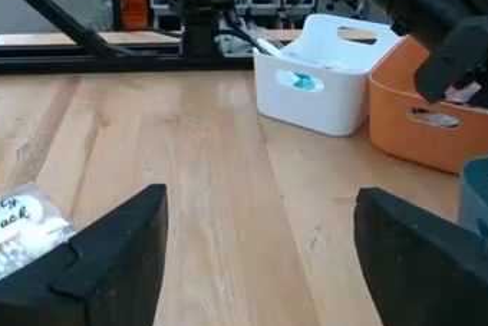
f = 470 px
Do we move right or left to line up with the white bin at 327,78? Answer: Right
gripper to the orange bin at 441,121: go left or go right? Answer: Right
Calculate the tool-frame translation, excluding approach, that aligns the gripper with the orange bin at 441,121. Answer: Right: 20.6 cm, down: 9.8 cm
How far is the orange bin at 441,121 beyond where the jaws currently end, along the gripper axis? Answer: Around 31.9 cm
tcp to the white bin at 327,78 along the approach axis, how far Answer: Around 38.3 cm
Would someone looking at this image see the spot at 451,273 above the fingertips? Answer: No
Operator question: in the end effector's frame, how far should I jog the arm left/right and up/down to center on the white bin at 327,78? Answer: Right: 11.0 cm, down: 7.3 cm
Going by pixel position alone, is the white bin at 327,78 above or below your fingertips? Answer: Above
